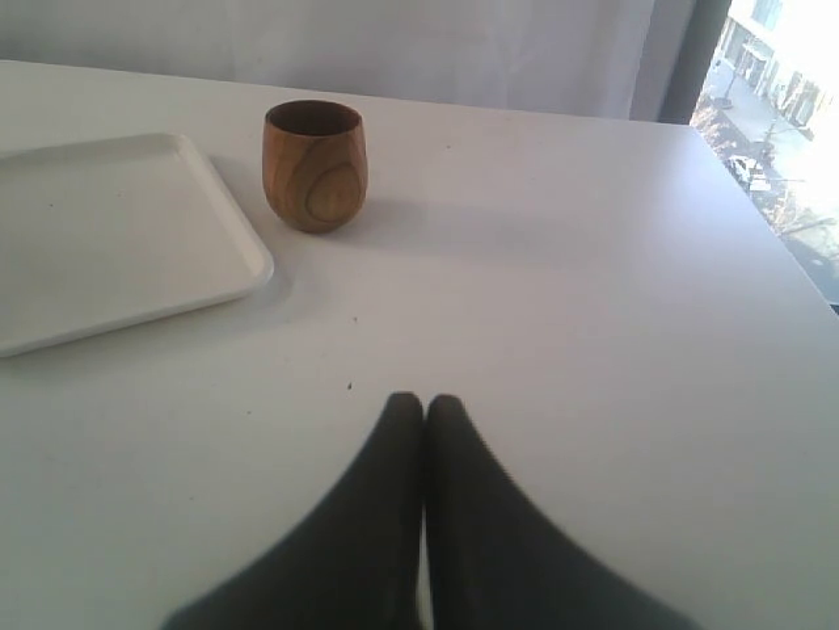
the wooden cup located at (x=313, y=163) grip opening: 0.078 metres
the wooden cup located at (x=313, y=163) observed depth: 0.463 metres
